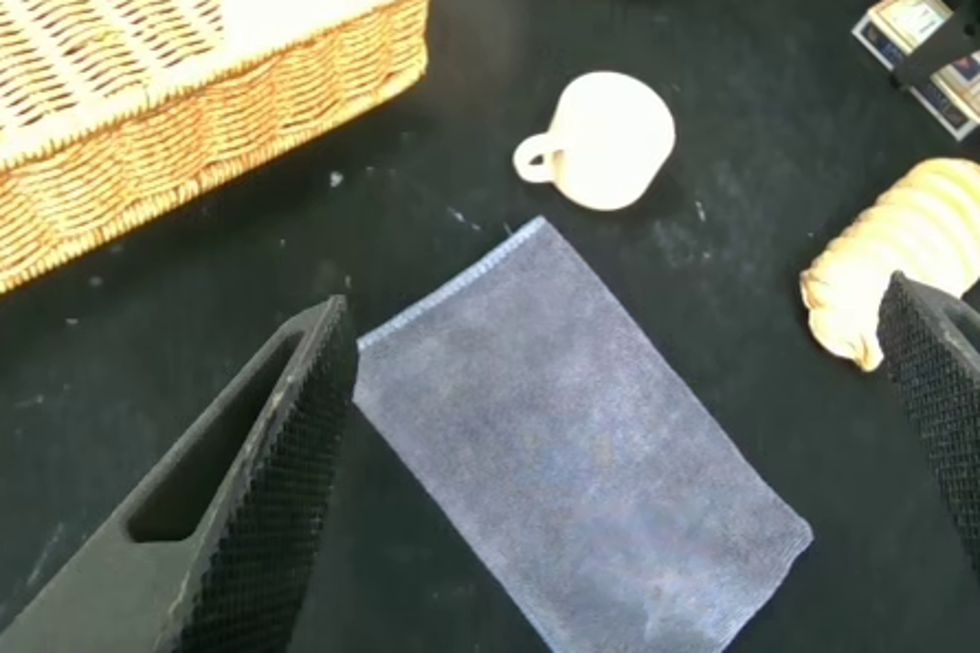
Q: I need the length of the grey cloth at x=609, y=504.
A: About 178 mm
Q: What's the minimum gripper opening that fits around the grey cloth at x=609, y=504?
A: About 112 mm
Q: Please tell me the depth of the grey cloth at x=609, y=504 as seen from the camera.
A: About 275 mm
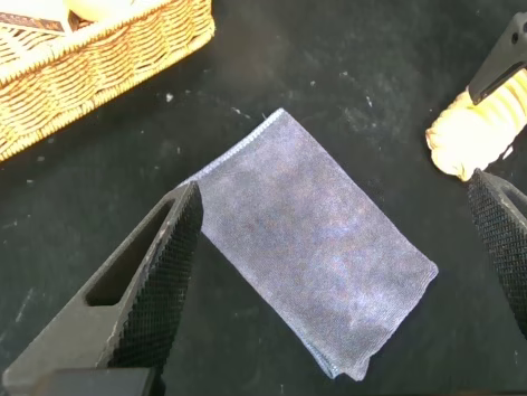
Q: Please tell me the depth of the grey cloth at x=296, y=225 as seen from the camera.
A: About 265 mm
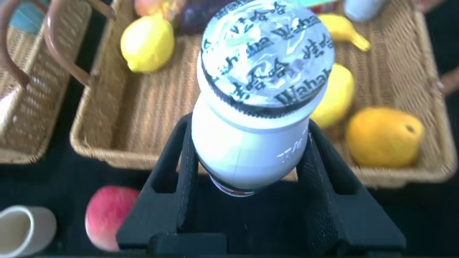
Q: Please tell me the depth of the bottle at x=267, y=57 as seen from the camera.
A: About 56 mm
